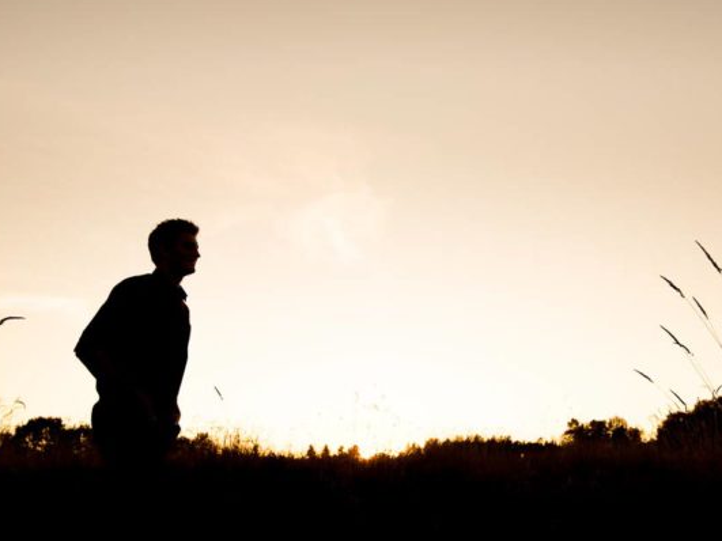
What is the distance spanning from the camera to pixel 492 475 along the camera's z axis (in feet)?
17.4

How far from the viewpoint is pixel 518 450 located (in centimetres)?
775

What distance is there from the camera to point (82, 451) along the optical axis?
664 centimetres

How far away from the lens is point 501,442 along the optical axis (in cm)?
902

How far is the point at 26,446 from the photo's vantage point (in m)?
7.28

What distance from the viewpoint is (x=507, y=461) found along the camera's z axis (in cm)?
628

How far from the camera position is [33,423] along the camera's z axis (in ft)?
96.8

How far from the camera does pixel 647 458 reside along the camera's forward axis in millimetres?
4956

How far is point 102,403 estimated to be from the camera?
4367mm
